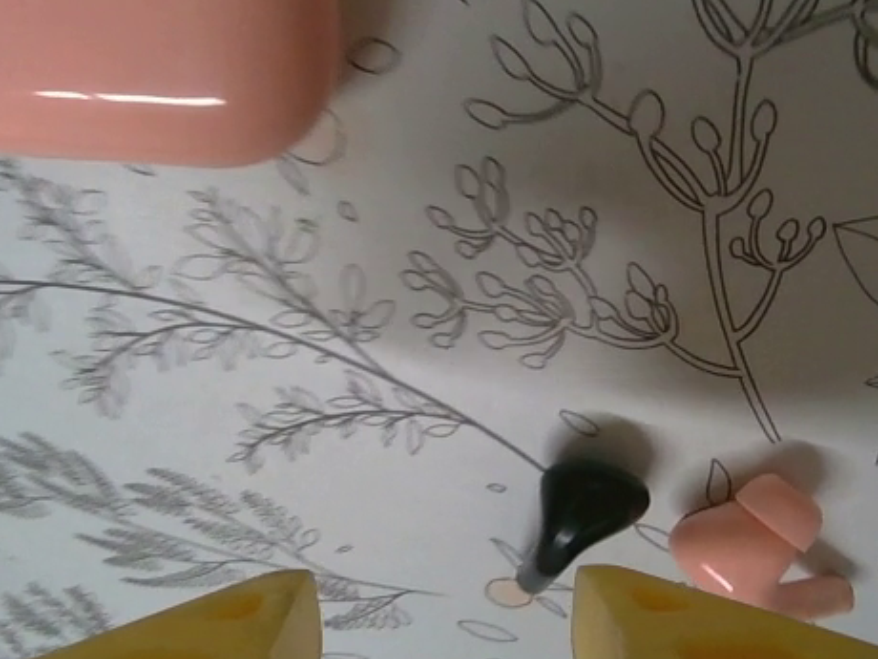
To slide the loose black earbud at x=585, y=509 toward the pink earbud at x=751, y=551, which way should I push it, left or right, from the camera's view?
right

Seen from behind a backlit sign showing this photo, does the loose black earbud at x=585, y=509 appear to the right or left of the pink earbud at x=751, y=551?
right

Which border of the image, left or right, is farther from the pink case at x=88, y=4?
right

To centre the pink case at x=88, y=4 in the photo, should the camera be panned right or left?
left

